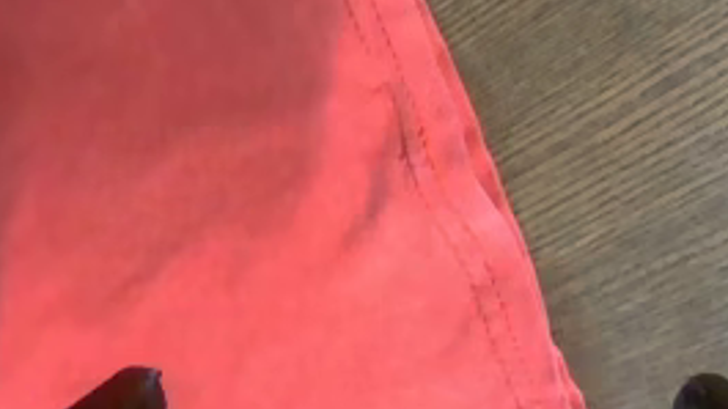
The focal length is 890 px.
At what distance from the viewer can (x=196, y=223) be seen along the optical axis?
0.238 meters

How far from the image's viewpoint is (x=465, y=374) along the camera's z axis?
0.743 ft

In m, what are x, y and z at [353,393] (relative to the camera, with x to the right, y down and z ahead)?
(-0.002, 0.048, 0.239)

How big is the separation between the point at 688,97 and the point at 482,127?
4.6 cm

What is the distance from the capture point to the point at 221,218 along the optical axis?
0.235 meters

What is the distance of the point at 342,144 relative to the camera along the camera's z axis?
21.6 cm

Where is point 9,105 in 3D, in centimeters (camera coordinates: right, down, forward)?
(-9.6, -2.7, 24.6)

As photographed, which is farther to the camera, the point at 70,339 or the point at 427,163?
the point at 70,339

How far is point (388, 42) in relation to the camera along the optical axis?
20.4 cm

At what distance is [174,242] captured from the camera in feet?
0.795

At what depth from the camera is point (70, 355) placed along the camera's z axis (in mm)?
268

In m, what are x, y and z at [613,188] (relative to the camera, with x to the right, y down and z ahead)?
(0.056, -0.004, 0.199)

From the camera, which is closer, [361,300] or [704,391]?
[704,391]

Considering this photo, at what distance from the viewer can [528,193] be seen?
206 mm

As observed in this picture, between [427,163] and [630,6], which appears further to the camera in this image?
[427,163]

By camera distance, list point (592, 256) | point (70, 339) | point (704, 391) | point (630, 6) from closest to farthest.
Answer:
1. point (704, 391)
2. point (630, 6)
3. point (592, 256)
4. point (70, 339)

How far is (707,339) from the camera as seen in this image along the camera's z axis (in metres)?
0.203

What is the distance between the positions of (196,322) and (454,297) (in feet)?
0.239

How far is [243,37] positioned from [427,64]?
4.6 cm

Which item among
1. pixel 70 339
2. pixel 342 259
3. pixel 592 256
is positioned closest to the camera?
pixel 592 256

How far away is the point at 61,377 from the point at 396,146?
5.07 inches

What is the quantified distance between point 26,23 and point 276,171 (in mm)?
79

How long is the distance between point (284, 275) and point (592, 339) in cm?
7.8
